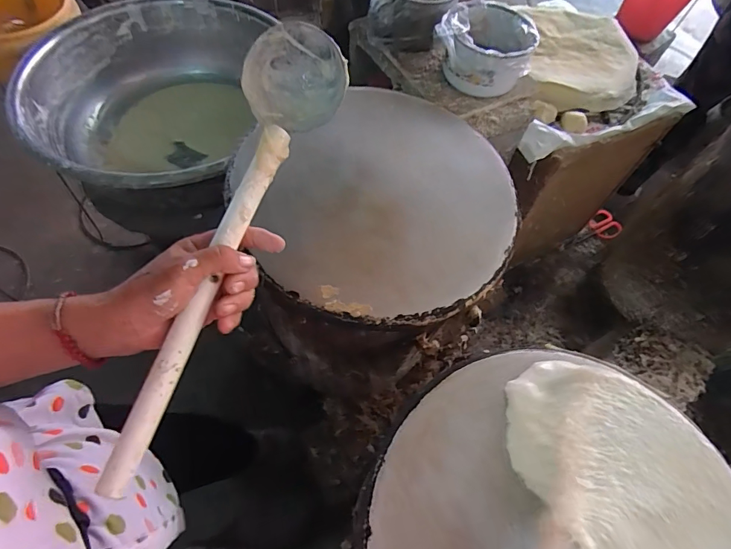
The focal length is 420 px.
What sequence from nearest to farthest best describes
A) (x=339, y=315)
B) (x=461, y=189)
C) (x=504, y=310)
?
(x=339, y=315) → (x=461, y=189) → (x=504, y=310)

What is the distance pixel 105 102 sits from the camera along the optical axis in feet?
3.318

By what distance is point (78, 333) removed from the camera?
30.0cm

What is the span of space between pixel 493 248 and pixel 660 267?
554 mm

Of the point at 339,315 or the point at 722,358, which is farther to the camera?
the point at 722,358

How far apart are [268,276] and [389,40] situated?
534 mm

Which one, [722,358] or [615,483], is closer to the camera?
[615,483]

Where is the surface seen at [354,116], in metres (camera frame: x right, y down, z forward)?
(-0.016, -0.232, 0.618)

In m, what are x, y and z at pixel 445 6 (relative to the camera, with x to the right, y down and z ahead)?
(0.133, -0.446, 0.699)

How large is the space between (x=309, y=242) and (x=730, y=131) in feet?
2.548

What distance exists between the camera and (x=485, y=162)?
599 millimetres

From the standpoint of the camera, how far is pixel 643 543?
0.382 m

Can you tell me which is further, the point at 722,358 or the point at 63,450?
the point at 722,358

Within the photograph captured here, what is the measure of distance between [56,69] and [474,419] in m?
1.070

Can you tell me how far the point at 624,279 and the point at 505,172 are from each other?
563mm

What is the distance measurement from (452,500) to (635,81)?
1012 mm

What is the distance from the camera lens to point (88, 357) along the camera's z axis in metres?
0.318

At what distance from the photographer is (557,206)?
106.6cm

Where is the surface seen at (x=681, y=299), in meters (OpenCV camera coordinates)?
(0.653, 0.051, 0.863)

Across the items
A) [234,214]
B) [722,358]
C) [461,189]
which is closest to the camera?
[234,214]

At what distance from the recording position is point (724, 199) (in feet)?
2.395

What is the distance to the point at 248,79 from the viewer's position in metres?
0.366

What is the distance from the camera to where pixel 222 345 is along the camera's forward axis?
113.1cm
